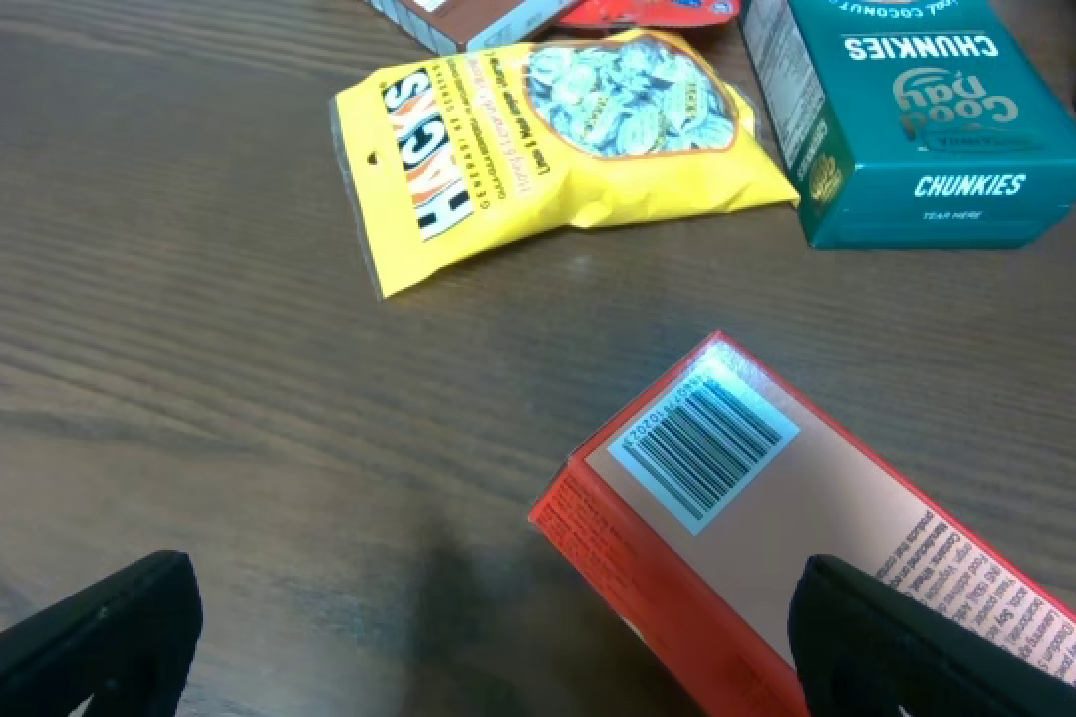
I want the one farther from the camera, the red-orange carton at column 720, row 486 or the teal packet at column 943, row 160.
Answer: teal packet
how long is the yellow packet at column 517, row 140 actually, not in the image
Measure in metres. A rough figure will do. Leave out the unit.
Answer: 0.16
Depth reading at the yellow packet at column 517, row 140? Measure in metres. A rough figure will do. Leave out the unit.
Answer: 0.24
